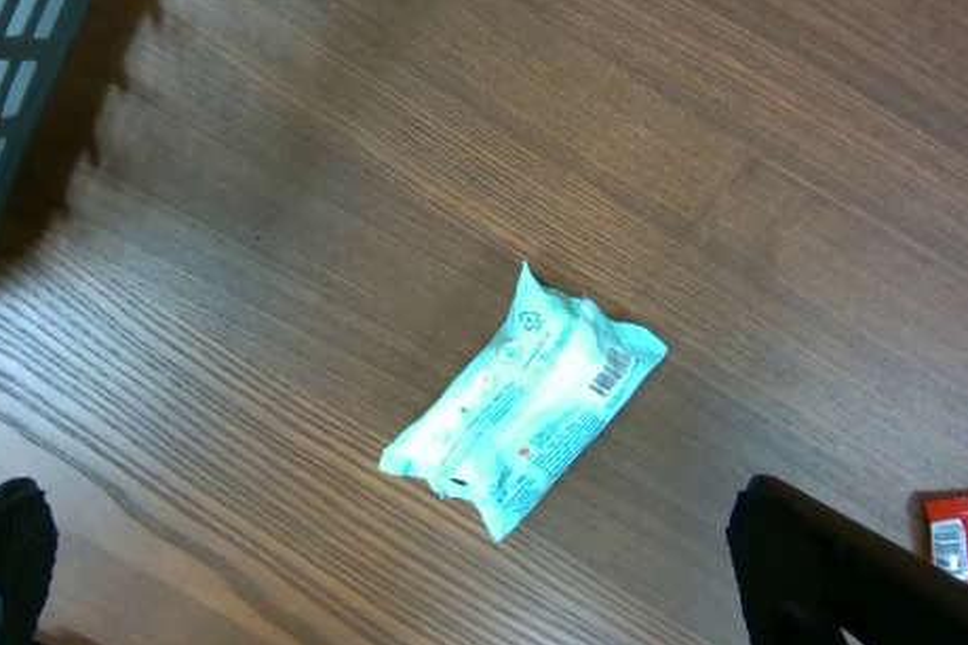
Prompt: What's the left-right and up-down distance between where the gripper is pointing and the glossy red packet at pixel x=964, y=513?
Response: 0.297 meters right, 0.195 meters down.

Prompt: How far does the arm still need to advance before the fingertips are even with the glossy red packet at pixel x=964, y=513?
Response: 0.191 meters.

